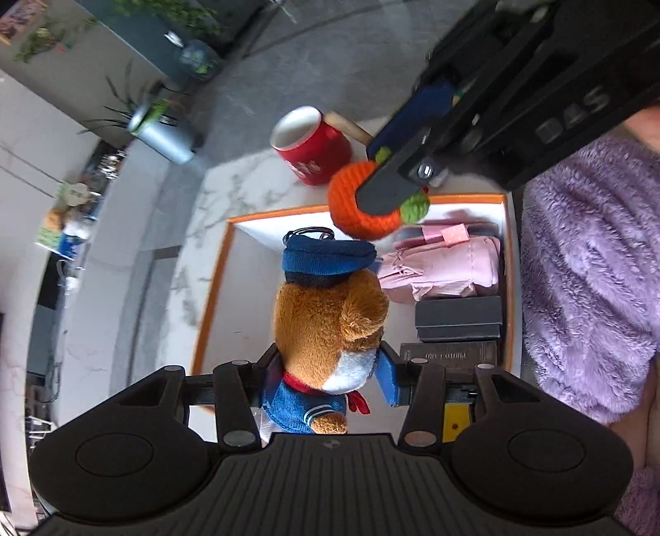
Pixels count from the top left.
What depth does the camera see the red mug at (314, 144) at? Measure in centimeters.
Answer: about 36.0 cm
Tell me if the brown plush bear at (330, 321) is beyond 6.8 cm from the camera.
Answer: yep
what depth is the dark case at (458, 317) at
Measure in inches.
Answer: about 8.6 in
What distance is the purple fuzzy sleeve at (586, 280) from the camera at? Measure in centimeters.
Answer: about 17.0 cm
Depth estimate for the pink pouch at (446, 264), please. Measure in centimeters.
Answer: about 22.5 cm
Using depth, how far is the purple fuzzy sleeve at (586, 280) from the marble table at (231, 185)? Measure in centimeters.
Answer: about 55.6 cm
